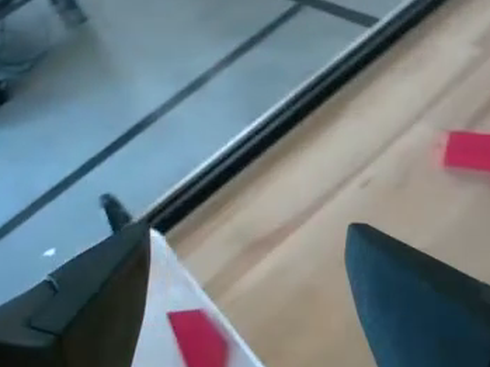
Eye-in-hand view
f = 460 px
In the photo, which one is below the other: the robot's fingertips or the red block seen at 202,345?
the red block seen at 202,345

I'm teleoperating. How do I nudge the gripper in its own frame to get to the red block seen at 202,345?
1.9 centimeters to the left, 18.4 centimeters down, 17.6 centimeters forward

